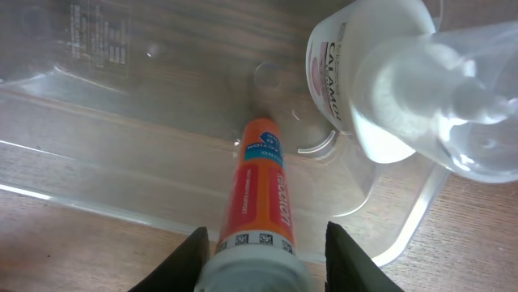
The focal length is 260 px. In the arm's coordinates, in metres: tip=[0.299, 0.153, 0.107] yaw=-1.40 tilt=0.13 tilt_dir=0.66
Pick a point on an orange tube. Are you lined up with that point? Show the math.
Orange tube: pixel (261, 186)
Going straight down, the gripper lands at: (266, 144)
Error right in the image ≈ 0.002 m
Error up in the image ≈ 0.016 m (measured parallel to the ground, though from here the point appears below the landing spot)
Image right, in the arm's axes = (cos(yaw), sin(yaw)) = (cos(-1.40), sin(-1.40)) = (0.170, -0.985)
Image up, in the arm's axes = (-sin(yaw), cos(yaw)) = (0.985, 0.170)
Move = error right * image right + error up * image up = 0.002 * (0.170, -0.985) + 0.016 * (0.985, 0.170) = (0.016, 0.001) m
Goal = tip + move = (0.299, 0.153) + (0.016, 0.001) = (0.315, 0.154) m
Length of the move = sqrt(0.016^2 + 0.001^2) = 0.016 m
Lined up (within 0.02 m)? 0.016 < 0.02, so yes
